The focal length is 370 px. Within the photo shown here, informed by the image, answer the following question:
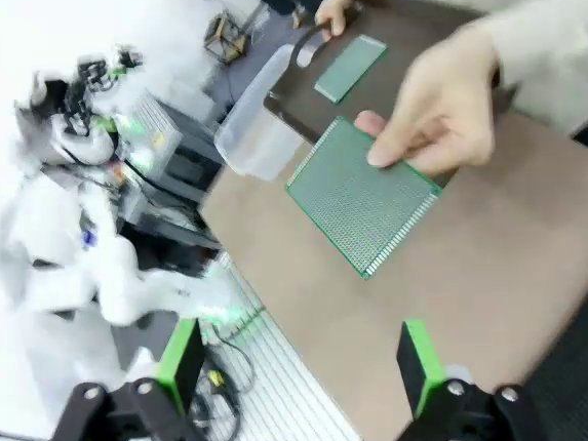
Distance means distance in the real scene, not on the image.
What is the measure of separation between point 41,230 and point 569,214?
3.43 m

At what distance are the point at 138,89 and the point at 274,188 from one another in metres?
2.43

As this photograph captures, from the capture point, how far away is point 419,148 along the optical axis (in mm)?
274

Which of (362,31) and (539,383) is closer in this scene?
(539,383)

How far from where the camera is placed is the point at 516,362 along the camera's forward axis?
0.42 meters

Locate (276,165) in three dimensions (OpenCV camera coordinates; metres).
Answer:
(-0.041, -0.131, 0.868)

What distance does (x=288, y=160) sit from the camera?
877 mm

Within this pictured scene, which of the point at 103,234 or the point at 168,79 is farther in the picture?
the point at 168,79

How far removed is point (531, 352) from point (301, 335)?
430 millimetres

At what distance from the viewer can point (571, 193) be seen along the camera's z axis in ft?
1.42

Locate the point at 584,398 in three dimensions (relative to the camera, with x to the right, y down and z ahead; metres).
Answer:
(0.374, 0.229, 0.325)

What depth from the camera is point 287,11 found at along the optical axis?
257.4 cm

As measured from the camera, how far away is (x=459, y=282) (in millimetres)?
524

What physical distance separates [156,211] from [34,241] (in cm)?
147.5

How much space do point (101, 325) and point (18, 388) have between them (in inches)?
51.18

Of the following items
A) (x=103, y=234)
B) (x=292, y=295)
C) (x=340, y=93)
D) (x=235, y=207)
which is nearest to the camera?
(x=340, y=93)

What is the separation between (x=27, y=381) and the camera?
1986mm

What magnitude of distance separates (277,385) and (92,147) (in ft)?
2.29

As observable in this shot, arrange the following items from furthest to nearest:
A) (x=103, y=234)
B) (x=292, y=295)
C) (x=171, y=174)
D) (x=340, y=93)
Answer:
(x=171, y=174), (x=103, y=234), (x=292, y=295), (x=340, y=93)

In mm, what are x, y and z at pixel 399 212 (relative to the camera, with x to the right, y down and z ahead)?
(78, -6, 263)

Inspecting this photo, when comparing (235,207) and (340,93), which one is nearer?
(340,93)

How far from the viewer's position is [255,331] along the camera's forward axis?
0.98 meters

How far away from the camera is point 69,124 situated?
529mm
